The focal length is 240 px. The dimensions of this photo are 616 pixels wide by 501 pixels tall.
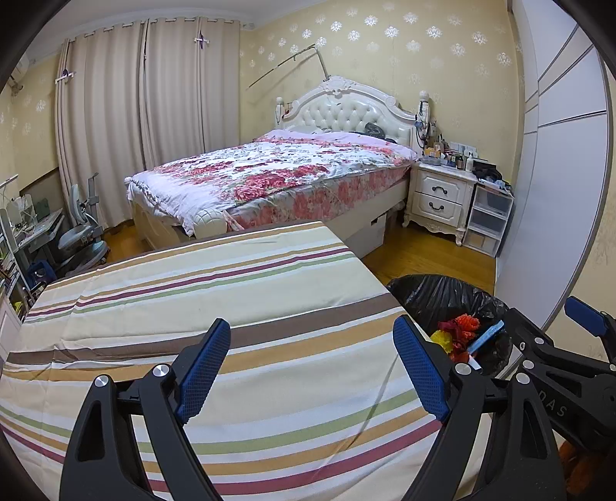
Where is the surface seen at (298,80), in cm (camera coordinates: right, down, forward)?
(-14.7, -214.4, 224.7)

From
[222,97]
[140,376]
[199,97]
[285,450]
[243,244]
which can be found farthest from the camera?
[222,97]

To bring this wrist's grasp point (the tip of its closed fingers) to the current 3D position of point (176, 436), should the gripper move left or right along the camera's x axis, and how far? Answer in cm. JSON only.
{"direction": "left", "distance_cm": 3.5}

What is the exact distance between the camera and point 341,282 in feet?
1.079

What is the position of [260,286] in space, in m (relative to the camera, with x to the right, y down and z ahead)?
(-0.072, 0.039, 0.327)

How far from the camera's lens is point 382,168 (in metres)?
1.262

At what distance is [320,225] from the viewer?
487mm

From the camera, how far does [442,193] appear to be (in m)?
1.525

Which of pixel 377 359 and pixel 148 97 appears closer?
pixel 377 359

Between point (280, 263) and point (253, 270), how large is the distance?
4.5 centimetres

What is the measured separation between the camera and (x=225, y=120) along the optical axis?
2.619 m

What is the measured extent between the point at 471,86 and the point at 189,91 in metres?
2.991

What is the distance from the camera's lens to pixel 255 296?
1.018 ft

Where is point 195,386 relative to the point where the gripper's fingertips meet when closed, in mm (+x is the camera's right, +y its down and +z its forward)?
(-41, 11, -63)

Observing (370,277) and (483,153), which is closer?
(370,277)

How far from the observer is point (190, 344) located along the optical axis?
0.238 m

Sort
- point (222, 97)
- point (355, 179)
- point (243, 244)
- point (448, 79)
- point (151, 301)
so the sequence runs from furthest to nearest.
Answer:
point (222, 97), point (448, 79), point (355, 179), point (243, 244), point (151, 301)

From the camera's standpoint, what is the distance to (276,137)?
7.326 ft

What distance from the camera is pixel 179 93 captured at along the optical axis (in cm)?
195.5

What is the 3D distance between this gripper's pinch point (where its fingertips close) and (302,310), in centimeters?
15.8

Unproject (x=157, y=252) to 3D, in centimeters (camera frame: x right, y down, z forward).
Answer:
(-32.0, -1.4, 41.8)

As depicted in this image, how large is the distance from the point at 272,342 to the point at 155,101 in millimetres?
2960

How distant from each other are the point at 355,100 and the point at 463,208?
146.1cm

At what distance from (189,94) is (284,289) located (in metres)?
3.033

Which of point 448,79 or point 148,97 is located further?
point 148,97

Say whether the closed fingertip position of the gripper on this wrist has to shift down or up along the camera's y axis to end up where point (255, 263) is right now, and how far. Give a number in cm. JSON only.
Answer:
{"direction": "up", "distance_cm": 2.8}

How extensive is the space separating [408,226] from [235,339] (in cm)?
190.2
